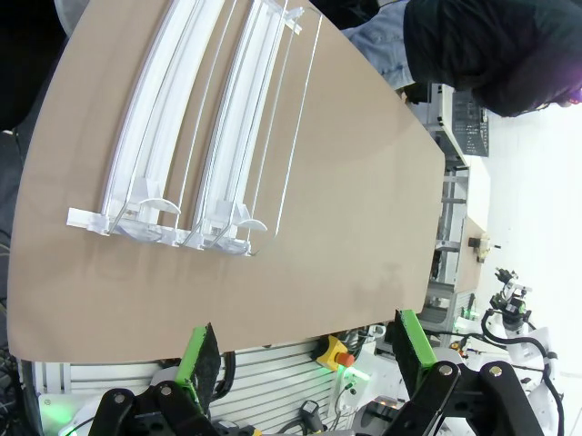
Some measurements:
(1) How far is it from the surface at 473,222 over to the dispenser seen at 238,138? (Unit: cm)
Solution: 253.6
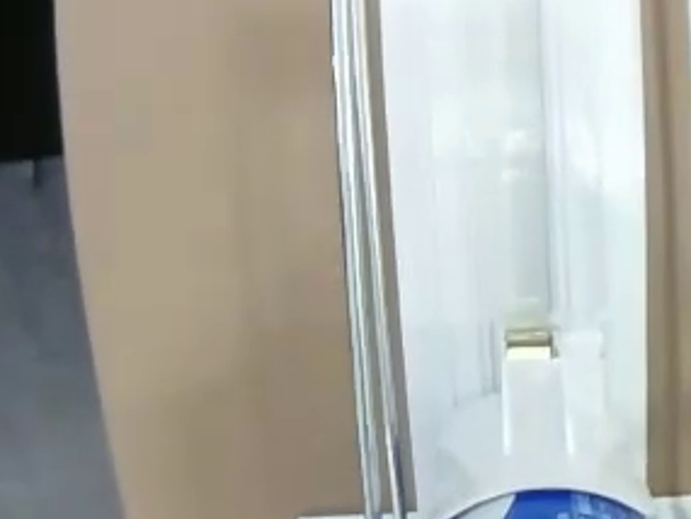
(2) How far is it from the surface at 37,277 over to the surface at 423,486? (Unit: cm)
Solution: 111.1
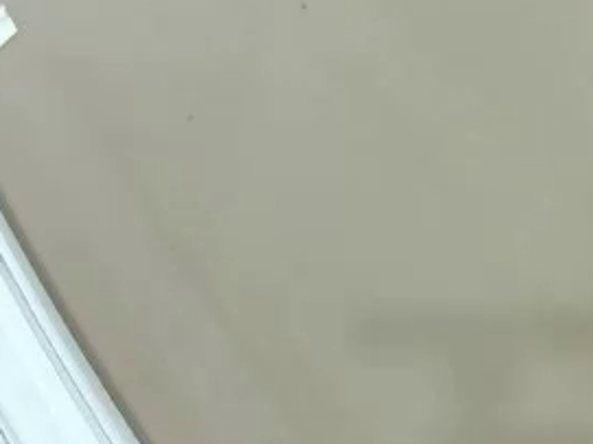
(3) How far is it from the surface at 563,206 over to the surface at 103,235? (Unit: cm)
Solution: 15.7
